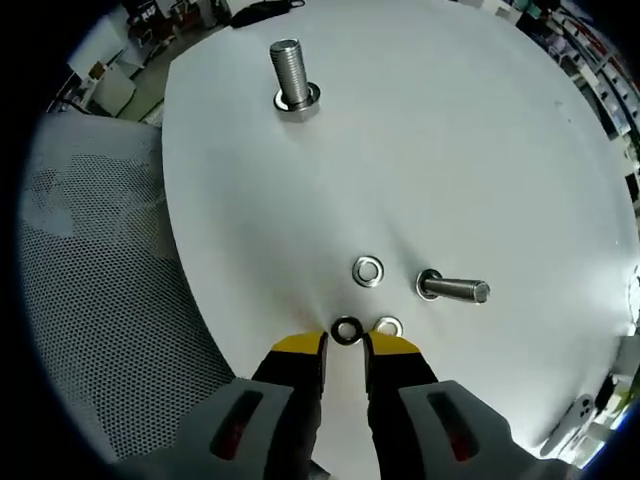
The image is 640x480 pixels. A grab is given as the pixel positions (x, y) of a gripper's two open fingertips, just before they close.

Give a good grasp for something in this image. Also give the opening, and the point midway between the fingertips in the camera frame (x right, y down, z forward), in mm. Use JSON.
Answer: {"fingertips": [[432, 325], [458, 251]], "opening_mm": 40, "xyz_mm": [56, 25, 95]}

